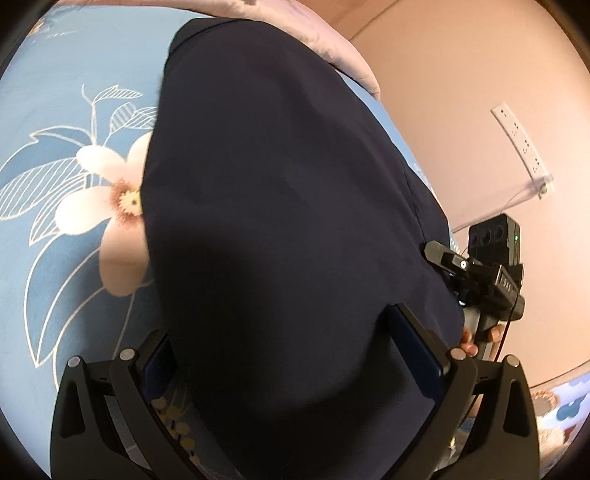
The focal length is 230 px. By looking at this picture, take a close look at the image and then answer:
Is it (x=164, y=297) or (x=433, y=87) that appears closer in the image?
(x=164, y=297)

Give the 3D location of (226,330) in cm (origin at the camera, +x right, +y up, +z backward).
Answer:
(-2.8, -3.5, -8.5)

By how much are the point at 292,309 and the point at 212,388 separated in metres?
0.051

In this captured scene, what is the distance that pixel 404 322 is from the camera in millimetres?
102

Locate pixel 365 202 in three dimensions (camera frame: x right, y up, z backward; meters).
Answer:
(0.046, 0.027, -0.145)

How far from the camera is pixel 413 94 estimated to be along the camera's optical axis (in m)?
0.829

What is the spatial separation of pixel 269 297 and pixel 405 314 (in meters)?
0.071

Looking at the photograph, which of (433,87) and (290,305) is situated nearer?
(290,305)

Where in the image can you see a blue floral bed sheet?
(55,277)

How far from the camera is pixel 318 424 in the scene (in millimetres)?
86

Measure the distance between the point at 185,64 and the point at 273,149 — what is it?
106 mm

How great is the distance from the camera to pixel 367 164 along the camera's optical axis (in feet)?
0.501

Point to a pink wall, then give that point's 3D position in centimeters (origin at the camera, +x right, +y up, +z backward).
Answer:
(460, 110), at (73.7, 59.2, -68.7)

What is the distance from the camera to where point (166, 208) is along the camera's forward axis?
3.58 inches

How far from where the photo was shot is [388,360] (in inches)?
4.31

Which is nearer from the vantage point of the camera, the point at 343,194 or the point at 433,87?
the point at 343,194

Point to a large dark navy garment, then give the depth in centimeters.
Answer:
(295,184), 11.8 centimeters

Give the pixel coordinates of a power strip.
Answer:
(523, 147)

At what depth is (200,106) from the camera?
0.110m

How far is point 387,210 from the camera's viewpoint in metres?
0.155

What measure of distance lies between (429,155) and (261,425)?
43.66 inches
